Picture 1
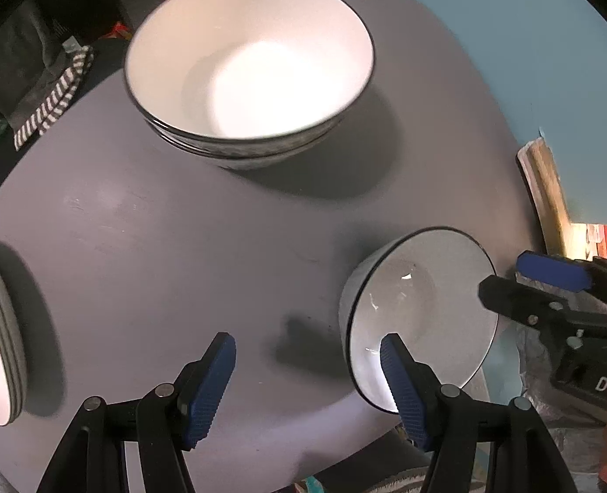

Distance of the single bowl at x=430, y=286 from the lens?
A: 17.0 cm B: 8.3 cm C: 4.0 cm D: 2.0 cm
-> A
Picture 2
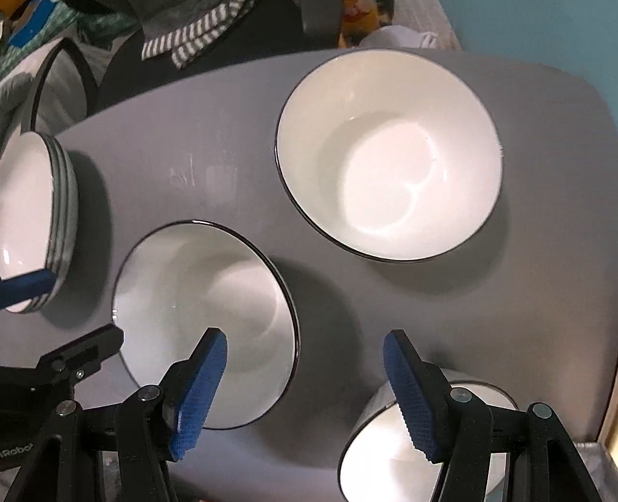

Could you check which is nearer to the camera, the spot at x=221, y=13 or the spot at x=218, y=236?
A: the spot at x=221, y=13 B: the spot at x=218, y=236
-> B
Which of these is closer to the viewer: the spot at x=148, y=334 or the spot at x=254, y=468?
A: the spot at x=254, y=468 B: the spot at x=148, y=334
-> B
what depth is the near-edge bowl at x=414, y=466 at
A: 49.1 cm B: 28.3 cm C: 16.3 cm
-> C
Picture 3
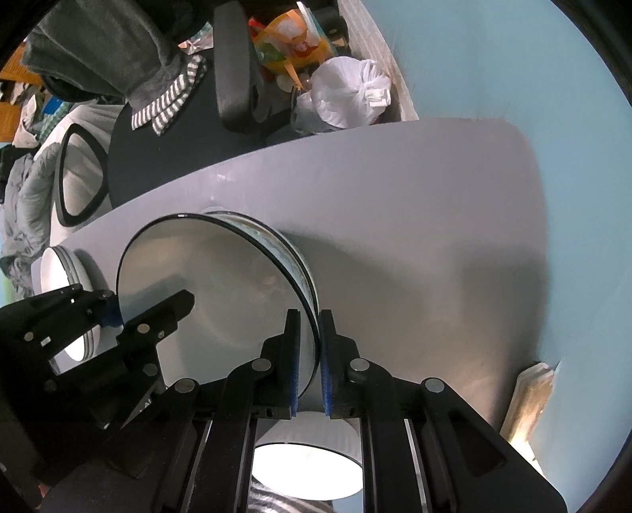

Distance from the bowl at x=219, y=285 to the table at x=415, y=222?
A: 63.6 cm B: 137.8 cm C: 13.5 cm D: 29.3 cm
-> C
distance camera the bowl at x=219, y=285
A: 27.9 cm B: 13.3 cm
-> B
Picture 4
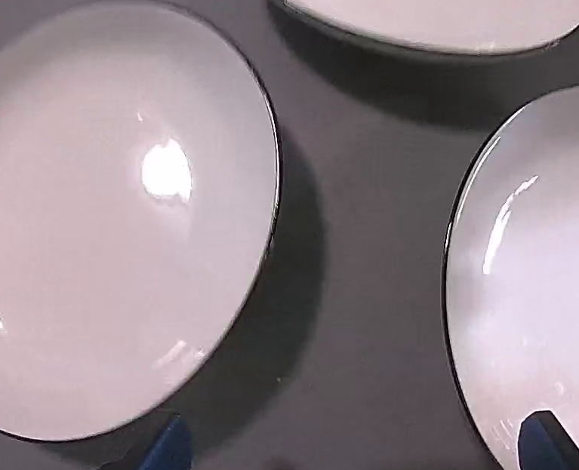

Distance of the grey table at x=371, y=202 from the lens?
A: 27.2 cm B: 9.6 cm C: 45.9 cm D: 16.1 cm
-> D
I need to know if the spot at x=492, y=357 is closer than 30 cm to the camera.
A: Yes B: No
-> A
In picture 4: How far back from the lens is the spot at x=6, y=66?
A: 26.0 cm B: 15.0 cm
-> B
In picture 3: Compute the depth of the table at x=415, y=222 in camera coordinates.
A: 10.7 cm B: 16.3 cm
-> B
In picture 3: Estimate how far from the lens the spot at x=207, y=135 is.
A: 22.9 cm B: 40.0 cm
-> B
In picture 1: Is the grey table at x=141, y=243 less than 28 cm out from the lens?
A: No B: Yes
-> B
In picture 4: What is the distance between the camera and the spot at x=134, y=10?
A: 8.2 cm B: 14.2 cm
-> B
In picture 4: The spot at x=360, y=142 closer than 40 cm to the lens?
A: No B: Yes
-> B
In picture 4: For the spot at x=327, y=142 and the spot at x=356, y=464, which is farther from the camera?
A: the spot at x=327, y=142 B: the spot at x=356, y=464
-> A
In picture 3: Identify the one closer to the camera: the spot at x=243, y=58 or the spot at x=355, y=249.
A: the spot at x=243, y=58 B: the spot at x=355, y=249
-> B
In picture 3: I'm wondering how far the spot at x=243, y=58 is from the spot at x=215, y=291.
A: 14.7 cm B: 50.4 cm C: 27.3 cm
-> C
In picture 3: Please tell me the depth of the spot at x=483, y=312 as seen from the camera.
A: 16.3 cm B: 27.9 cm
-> A
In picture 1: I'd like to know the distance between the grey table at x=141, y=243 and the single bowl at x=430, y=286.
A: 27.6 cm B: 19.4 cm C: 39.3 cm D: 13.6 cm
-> B
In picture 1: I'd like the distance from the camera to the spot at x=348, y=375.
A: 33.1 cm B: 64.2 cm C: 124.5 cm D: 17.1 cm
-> D
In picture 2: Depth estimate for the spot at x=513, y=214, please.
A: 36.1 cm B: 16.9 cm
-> B
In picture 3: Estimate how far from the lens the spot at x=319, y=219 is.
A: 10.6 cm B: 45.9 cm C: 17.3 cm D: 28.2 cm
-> C
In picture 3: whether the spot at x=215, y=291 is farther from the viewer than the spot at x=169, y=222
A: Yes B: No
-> A
